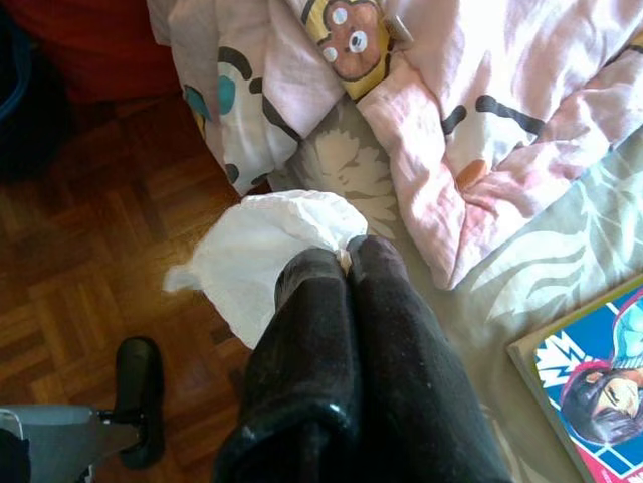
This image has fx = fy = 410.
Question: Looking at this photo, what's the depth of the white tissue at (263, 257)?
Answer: Estimated at 12.2 cm.

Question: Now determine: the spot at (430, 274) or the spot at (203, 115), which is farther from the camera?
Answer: The spot at (203, 115).

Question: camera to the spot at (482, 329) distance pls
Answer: Its depth is about 27.2 cm.

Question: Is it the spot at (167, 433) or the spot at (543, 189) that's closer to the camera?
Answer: That would be the spot at (543, 189).

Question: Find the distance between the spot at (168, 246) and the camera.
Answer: I'd say 70.1 cm.

